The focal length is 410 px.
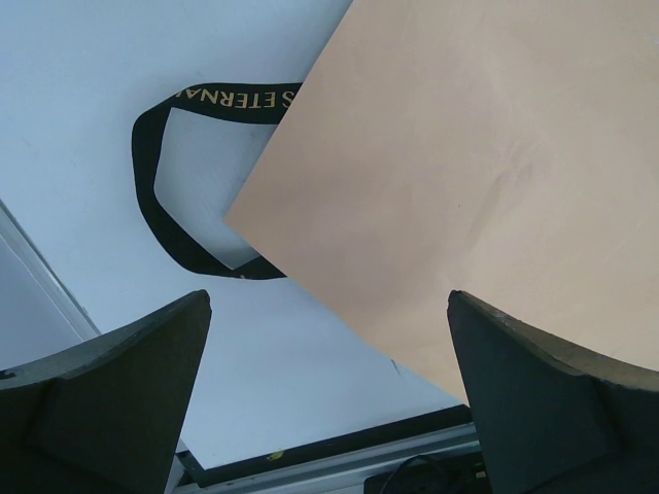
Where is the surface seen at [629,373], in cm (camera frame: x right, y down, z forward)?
(5.5, 2.2, 7.4)

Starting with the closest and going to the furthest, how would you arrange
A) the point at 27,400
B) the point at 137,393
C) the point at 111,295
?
1. the point at 27,400
2. the point at 137,393
3. the point at 111,295

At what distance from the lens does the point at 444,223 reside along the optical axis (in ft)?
0.759

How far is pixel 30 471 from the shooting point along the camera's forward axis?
0.212 ft

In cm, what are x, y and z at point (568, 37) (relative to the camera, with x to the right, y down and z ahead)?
(11.4, -10.5, 19.4)

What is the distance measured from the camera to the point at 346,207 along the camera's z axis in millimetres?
236

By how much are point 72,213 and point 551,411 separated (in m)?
0.298

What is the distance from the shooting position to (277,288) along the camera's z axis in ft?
0.901

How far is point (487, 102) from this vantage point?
8.19 inches

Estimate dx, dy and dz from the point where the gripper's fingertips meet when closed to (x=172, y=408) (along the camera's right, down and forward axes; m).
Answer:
(-0.044, 0.027, -0.035)

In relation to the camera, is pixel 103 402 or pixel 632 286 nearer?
pixel 103 402

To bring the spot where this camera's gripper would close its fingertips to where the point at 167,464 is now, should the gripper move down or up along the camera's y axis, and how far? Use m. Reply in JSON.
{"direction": "down", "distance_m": 0.042}

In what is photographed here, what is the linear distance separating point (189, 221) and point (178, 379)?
0.525 ft

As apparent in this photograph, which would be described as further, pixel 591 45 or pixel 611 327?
pixel 611 327

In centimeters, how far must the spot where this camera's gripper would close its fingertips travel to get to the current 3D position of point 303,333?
14.4

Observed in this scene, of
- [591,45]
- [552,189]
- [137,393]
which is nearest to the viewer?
[137,393]

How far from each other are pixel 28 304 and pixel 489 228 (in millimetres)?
339

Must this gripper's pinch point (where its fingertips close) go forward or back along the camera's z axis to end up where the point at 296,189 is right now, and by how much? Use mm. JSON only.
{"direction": "forward", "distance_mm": 84}

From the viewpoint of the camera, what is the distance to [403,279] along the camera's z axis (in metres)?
0.241

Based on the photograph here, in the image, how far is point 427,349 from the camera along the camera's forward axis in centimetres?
25.8

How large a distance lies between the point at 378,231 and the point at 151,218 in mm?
146

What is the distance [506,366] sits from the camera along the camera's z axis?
0.100m

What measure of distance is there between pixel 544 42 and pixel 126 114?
233mm

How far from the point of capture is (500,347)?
0.103 m

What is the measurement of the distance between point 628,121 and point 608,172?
26 mm

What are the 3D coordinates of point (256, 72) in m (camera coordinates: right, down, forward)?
(-0.042, -0.100, 0.221)

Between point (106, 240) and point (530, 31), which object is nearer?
point (530, 31)
